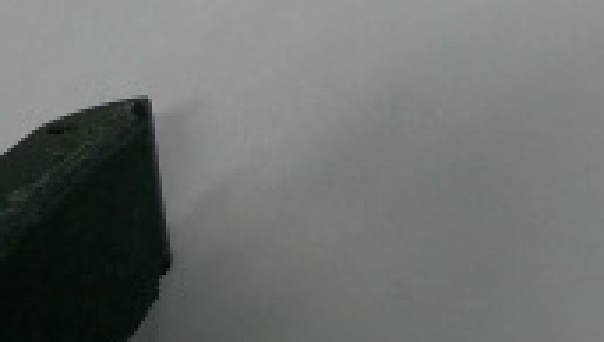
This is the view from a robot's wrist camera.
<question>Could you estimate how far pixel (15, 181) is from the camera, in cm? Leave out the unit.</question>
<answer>7.2</answer>
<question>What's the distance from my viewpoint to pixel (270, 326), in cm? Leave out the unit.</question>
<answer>10.2</answer>
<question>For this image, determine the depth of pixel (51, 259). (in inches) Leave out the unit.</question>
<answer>2.8</answer>
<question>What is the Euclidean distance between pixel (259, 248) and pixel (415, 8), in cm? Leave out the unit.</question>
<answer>4.1</answer>
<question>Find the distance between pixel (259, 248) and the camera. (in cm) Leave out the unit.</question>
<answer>10.6</answer>
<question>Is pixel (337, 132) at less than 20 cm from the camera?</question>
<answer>Yes.</answer>
